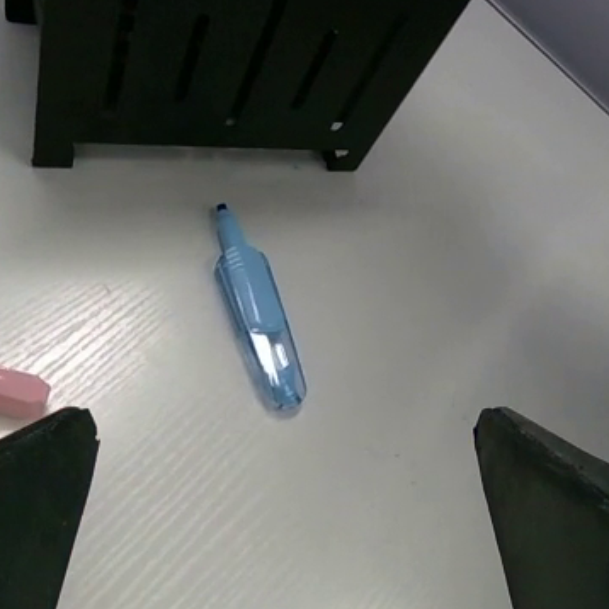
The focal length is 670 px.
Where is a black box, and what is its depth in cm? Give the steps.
Pixel: (227, 39)
Edges: (41, 50), (434, 50)
Size in pixels = 434 - 41 = 393 px
Real size ~ 18.5 cm
Distance from the camera = focal length * real size / size in pixels = 670 * 18.5 / 393 = 31.5 cm
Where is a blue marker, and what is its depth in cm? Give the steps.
Pixel: (242, 271)
Edges: (231, 316), (279, 299)
Size in pixels = sqrt((279 - 231)**2 + (316 - 299)**2) = 51 px
Real size ~ 2.6 cm
Distance from the camera = focal length * real size / size in pixels = 670 * 2.6 / 51 = 34.2 cm
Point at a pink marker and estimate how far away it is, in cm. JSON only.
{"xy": [4, 390], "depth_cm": 26.1}
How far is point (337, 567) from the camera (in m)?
0.297
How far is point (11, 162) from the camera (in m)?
0.322
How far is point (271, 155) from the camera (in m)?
0.392
